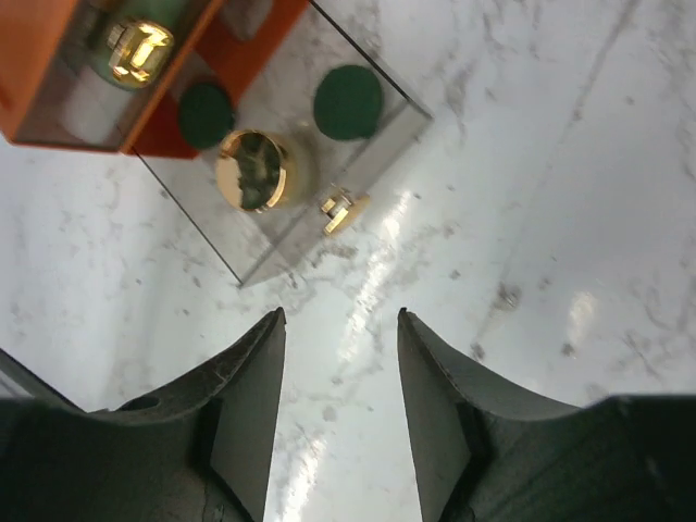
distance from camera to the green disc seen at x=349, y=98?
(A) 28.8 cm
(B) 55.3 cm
(A) 28.8 cm
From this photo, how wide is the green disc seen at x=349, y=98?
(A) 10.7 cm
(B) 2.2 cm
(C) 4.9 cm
(C) 4.9 cm
